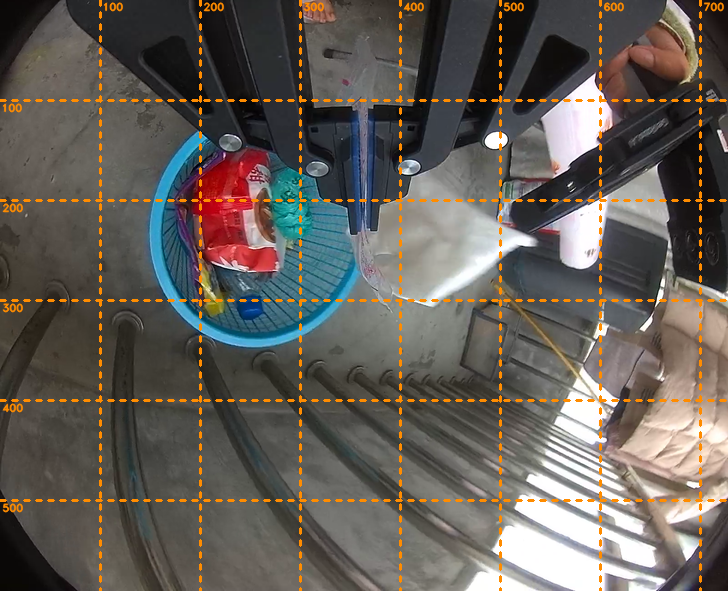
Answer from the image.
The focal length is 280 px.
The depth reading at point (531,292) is 45 inches.
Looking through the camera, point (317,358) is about 26 inches away.
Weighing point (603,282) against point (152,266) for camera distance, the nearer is point (152,266).
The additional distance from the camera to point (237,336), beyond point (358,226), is 6 inches.
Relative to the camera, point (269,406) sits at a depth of 23 inches.
